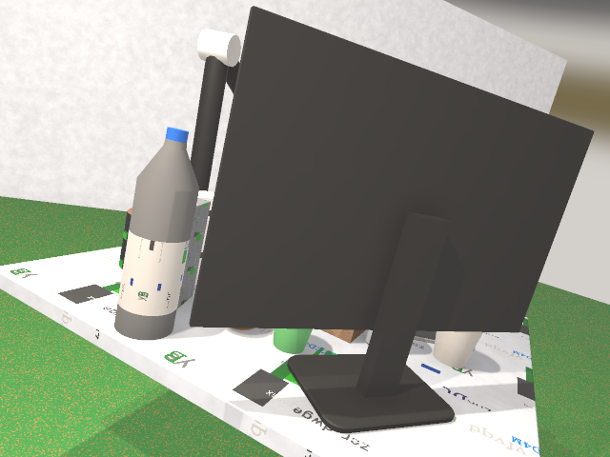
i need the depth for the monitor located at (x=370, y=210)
55.9cm
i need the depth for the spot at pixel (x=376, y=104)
51.8cm
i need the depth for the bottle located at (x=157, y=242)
61.1cm
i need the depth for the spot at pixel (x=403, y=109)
53.5cm
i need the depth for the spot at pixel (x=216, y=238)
48.7cm
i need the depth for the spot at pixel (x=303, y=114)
48.5cm
